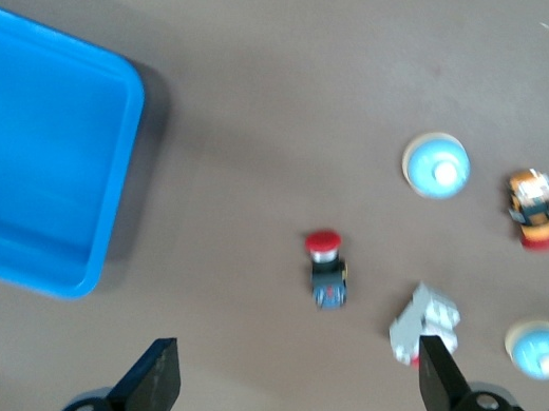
Compared with the jaws, the blue tray at pixel (63, 98) is off to the left.
To face the blue tray at pixel (63, 98) head-on, the arm should shift in its camera frame up.
The axial distance from the jaws to the blue tray at pixel (63, 98) is 248 mm.
